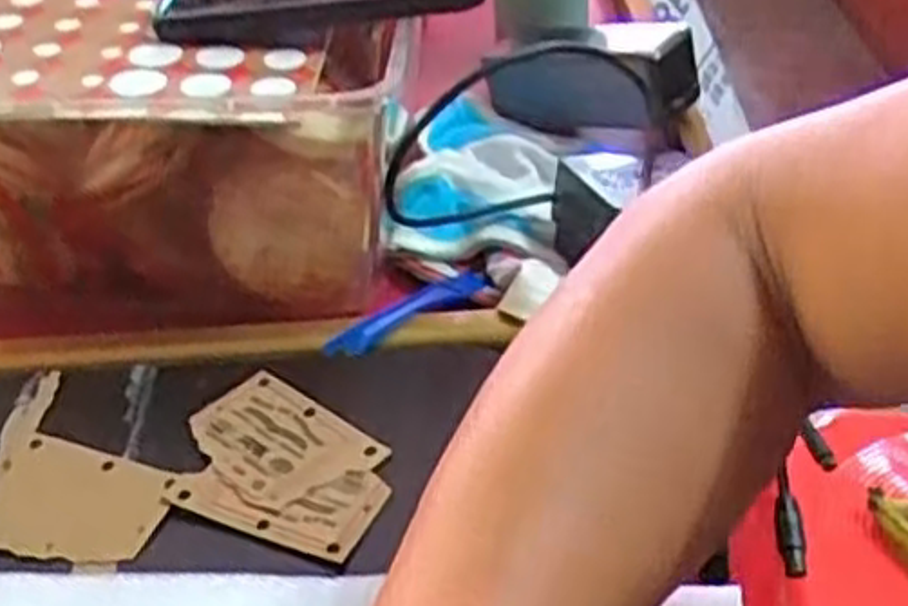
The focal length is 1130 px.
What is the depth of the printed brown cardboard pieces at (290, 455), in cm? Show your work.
Endpoints: (189, 418), (388, 498)
Actual span ≈ 8.6 cm
Span in pixels = √((388 − 189)² + (498 − 418)²) = 214 px
Depth = focal length × actual span ÷ span in pixels = 1130 × 8.6 ÷ 214 = 45.4 cm
